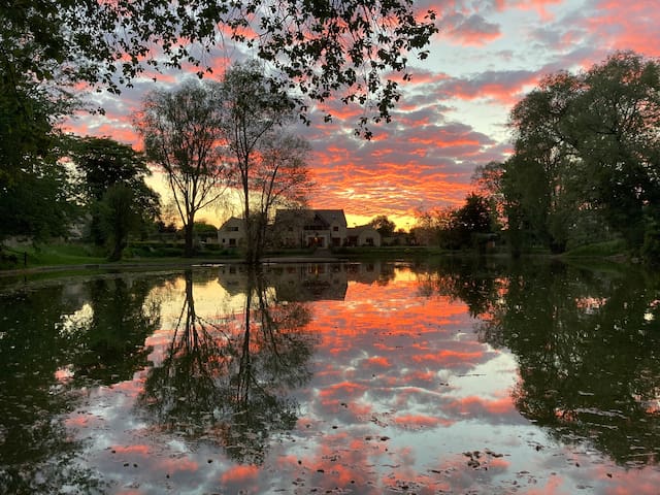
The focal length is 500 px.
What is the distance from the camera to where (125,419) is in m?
5.75

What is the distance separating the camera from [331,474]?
432 cm

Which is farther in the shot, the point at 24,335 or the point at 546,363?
the point at 24,335

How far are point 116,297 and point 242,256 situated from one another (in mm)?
34824

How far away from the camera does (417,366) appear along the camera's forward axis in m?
8.11

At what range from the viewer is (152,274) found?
32094 millimetres

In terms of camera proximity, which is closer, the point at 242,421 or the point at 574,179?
the point at 242,421

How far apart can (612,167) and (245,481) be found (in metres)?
37.9

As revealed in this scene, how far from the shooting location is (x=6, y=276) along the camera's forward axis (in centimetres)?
2858

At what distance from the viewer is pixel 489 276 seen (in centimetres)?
2842

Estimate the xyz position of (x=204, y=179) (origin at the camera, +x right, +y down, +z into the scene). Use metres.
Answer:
(-12.10, -6.53, 48.28)

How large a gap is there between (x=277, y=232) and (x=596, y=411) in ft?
172

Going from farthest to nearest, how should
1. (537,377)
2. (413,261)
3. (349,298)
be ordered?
(413,261), (349,298), (537,377)

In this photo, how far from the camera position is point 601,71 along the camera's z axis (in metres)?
37.8

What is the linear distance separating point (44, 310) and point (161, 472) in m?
12.1

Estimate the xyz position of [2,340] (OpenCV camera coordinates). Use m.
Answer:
(-6.69, 1.91, 10.21)

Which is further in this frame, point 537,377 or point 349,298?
point 349,298

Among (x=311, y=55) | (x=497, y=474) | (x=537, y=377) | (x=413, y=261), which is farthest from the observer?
(x=413, y=261)

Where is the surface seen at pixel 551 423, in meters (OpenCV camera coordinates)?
(2.46, 1.96, 5.57)

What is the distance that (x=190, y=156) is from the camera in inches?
1842

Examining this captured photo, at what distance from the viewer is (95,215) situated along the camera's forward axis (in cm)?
4622

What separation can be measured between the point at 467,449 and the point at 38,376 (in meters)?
6.30

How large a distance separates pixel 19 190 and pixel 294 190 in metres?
23.1
